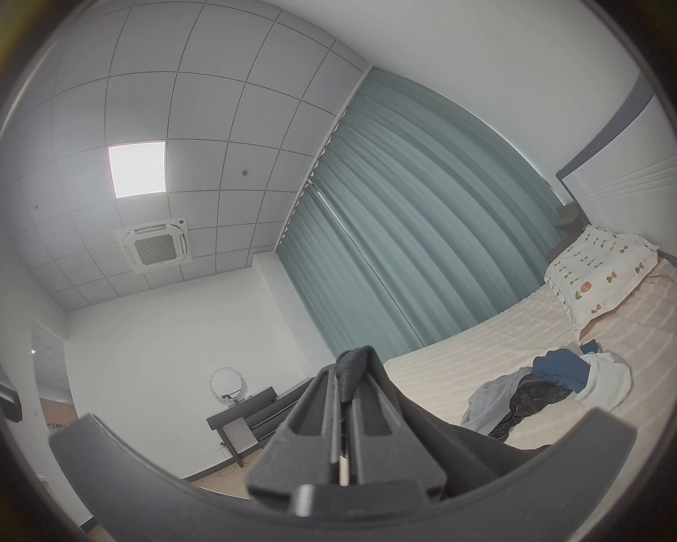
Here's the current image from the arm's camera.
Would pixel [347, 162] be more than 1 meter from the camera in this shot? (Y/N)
Y
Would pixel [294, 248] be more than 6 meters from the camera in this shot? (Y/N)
N
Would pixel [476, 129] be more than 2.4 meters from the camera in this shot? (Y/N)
N
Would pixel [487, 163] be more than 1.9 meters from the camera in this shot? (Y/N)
N
